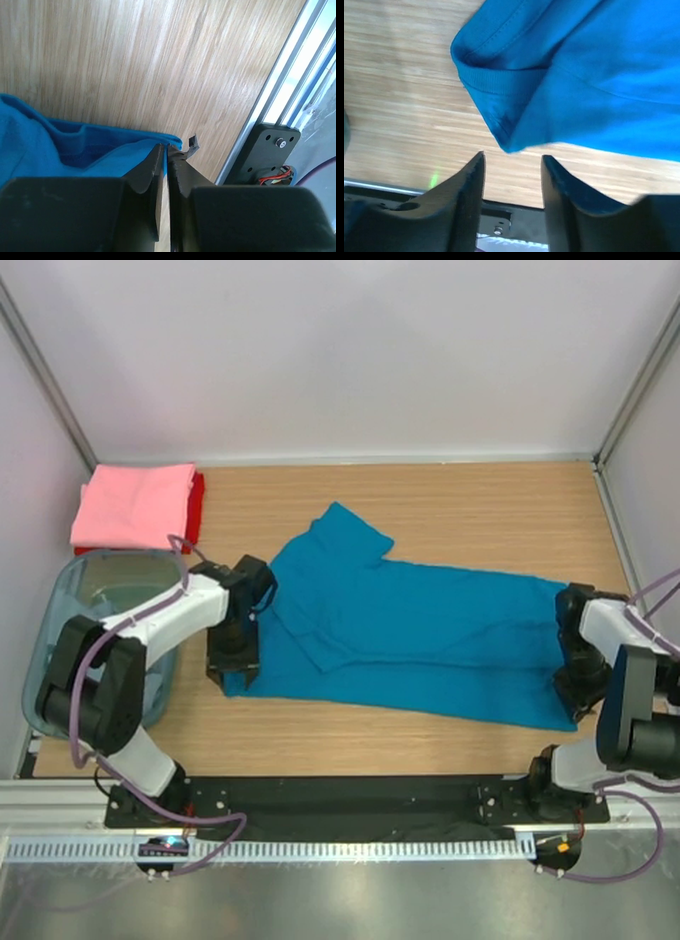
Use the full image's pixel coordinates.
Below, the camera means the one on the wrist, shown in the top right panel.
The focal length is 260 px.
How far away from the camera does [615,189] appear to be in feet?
0.724

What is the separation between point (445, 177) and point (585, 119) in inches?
6.59

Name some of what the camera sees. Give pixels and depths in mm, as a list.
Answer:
- table (390, 67): 151 mm
- teal blue t-shirt (604, 67): 115 mm

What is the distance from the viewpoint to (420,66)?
0.146 m

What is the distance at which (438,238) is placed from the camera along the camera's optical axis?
58mm

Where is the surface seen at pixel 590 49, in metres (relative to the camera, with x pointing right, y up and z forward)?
(0.035, 0.034, 0.112)

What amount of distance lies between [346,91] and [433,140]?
67 millimetres

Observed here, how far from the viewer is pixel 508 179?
0.235 metres

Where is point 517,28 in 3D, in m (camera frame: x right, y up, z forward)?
(0.002, 0.043, 0.112)

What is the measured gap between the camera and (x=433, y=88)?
15.9cm

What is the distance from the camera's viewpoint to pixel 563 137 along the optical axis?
0.136 m

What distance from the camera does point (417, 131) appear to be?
19.7 cm

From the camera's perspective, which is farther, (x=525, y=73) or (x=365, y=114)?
(x=365, y=114)

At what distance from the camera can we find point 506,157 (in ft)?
0.674

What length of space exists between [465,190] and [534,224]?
0.235 m

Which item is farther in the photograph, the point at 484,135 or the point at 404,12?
the point at 484,135

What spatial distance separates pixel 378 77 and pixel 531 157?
119 millimetres

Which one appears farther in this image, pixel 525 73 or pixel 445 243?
pixel 525 73
